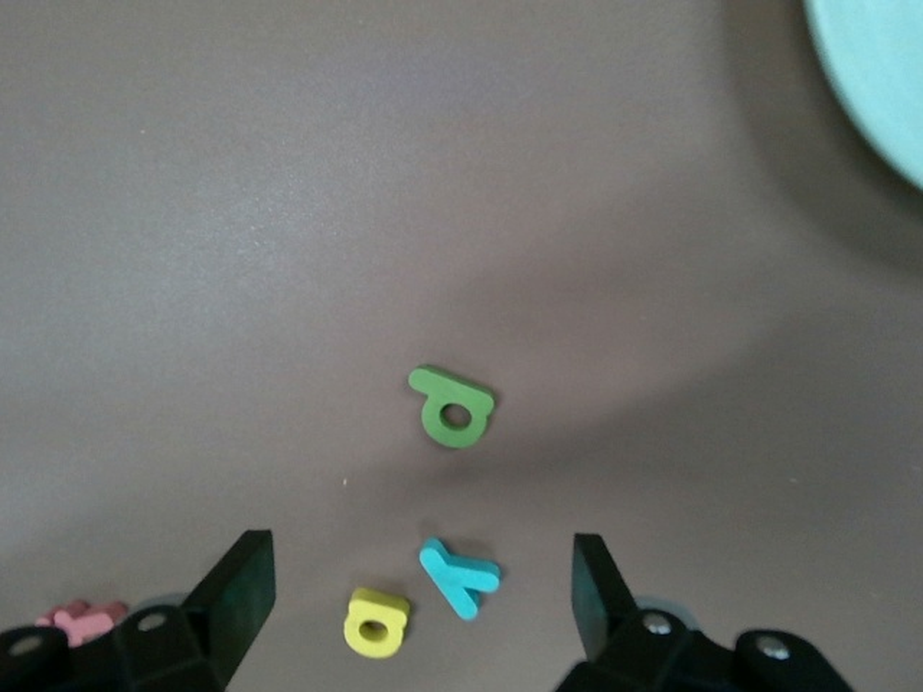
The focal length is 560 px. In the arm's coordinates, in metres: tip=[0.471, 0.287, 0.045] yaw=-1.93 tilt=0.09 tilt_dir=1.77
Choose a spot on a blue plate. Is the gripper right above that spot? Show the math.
Blue plate: pixel (867, 39)
Spot straight below the gripper: (446, 480)
Gap right in the picture ≈ 0.131 m
Gap up in the picture ≈ 0.148 m
Picture right, in the arm's axes = (cos(yaw), sin(yaw)) = (cos(-1.93), sin(-1.93)) = (-0.352, -0.936)
Picture up, in the arm's axes = (-sin(yaw), cos(yaw)) = (0.936, -0.352)
Move = gap right × picture right + gap up × picture up = 0.131 × (-0.352, -0.936) + 0.148 × (0.936, -0.352) = (0.092, -0.175) m
Target = tip + move = (0.471, 0.287) + (0.092, -0.175) = (0.563, 0.112) m
Distance to move = √(0.092² + (-0.175)²) = 0.198 m
Lined up (within 0.02 m)? 0.198 ≥ 0.02, so no
